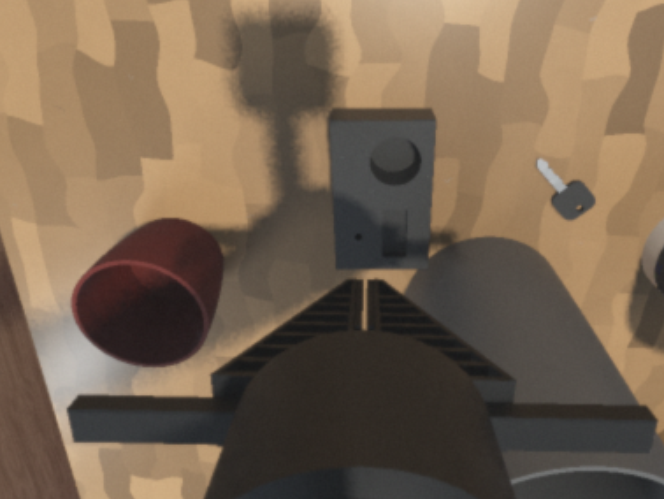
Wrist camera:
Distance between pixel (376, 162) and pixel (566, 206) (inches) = 4
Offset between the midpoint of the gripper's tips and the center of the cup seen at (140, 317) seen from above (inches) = 5
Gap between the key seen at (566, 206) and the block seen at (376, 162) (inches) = 2
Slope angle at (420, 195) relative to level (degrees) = 0
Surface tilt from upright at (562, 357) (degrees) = 0
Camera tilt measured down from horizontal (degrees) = 59
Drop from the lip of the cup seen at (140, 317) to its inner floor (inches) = 2
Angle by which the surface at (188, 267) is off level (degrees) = 88
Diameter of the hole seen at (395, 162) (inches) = 1
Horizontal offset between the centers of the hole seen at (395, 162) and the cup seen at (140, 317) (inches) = 6
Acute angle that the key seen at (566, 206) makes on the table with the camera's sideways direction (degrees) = 45
